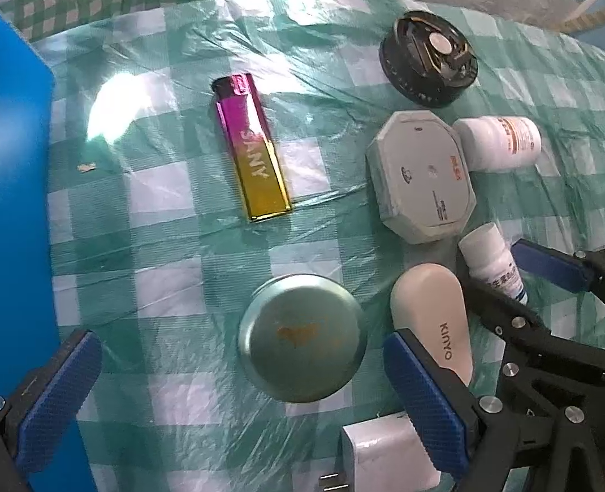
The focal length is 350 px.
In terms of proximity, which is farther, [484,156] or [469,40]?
[469,40]

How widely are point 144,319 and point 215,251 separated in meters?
0.05

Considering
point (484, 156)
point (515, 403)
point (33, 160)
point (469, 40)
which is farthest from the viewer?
point (469, 40)

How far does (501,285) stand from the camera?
0.16 metres

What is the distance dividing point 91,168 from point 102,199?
20 millimetres

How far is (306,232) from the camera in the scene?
0.565 feet

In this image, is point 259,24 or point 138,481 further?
point 259,24

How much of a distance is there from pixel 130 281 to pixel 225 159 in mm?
78

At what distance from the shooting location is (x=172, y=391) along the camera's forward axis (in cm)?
15.6

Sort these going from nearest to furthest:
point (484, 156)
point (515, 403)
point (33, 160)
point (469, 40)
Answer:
point (515, 403) → point (33, 160) → point (484, 156) → point (469, 40)

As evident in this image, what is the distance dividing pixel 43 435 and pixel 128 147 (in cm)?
14.7

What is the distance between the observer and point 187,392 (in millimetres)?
157

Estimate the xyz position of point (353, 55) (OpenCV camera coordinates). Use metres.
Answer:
(0.035, -0.112, 0.184)

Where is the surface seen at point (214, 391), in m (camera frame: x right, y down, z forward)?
(-0.042, 0.074, 0.159)

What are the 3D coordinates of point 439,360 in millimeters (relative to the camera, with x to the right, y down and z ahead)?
(67, 54, 152)

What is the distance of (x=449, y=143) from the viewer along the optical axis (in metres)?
0.17

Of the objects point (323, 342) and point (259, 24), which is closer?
point (323, 342)

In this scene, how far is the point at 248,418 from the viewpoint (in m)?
0.16

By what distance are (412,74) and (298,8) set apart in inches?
3.23

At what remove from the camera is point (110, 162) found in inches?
6.27

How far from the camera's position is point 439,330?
0.15 meters

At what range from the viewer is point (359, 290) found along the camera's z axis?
17.4cm

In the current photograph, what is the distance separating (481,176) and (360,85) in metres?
0.09
